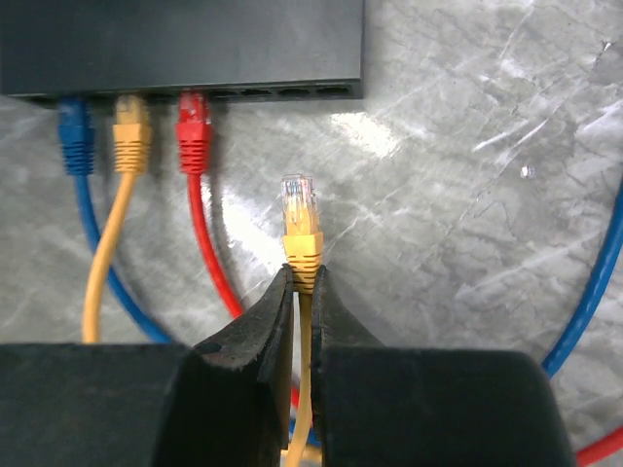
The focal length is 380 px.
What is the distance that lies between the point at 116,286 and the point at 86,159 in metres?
0.061

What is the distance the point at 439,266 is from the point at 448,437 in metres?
0.143

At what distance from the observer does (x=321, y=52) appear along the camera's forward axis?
5.69 inches

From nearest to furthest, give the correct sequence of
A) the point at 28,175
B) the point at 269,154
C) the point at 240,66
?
1. the point at 240,66
2. the point at 269,154
3. the point at 28,175

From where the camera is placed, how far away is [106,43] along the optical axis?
157mm

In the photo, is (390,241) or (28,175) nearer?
(390,241)

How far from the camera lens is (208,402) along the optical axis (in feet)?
0.135

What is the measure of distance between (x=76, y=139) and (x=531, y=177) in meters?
0.199

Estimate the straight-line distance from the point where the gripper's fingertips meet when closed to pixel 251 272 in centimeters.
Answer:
4.0

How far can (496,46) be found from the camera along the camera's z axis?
0.158 m

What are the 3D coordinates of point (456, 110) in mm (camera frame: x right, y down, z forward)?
(58, -51, 162)

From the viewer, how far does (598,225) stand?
0.155 meters

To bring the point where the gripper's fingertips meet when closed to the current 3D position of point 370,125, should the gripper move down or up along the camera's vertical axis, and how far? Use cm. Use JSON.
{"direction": "up", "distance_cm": 6.5}

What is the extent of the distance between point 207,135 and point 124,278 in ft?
0.279

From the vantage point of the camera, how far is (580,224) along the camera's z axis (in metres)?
0.156

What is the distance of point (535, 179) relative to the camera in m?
0.158

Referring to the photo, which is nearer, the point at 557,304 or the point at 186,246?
the point at 557,304

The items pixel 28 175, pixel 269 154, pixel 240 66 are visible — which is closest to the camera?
pixel 240 66

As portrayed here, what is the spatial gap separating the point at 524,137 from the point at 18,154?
0.800 ft

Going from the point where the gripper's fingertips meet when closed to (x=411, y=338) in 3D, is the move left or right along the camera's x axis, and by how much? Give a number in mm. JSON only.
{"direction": "right", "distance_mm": 46}

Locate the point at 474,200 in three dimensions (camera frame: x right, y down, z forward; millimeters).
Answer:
(66, -13, 162)

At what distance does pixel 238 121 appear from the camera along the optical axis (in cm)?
17.7

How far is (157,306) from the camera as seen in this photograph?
0.188 metres

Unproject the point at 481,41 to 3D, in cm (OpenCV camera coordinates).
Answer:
(6.8, -7.9, 15.9)

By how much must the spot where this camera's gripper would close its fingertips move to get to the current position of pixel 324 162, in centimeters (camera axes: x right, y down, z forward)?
(0.8, -4.9, 2.2)

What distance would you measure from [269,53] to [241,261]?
90mm

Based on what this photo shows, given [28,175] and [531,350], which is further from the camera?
[28,175]
